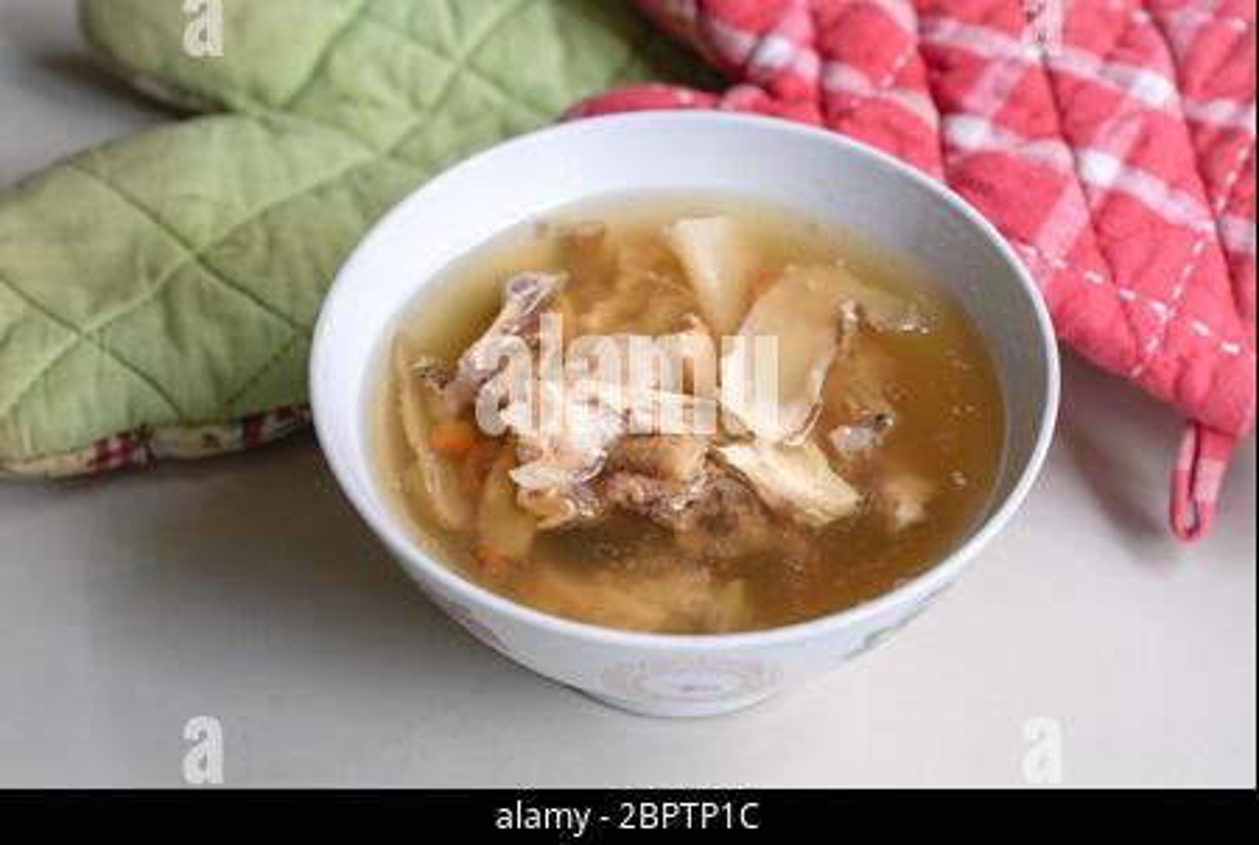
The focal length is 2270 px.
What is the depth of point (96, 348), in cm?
55.3
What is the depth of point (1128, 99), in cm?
58.8
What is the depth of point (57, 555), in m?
0.543
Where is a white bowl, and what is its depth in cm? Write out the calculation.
Location: (681, 169)
Edge pixels: (311, 393), (1056, 348)
Span in pixels = √((1056 - 311)² + (393 - 348)²) = 746 px
True span ≈ 17.0 cm
Distance from the camera = focal length × true span / span in pixels = 2270 × 17.0 / 746 = 51.7 cm
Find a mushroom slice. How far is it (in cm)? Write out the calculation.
Location: (793, 362)
Edge pixels: (759, 437), (812, 267)
Span in pixels = √((812 - 759)² + (437 - 267)²) = 178 px
True span ≈ 4.0 cm
Distance from the camera = focal length × true span / span in pixels = 2270 × 4.0 / 178 = 51.0 cm
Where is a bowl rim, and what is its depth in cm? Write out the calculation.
Location: (689, 642)
Edge pixels: (314, 407), (1058, 401)
Span in pixels = √((1058 - 314)² + (407 - 401)²) = 744 px
True span ≈ 14.7 cm
Distance from the camera = focal length × true span / span in pixels = 2270 × 14.7 / 744 = 44.9 cm
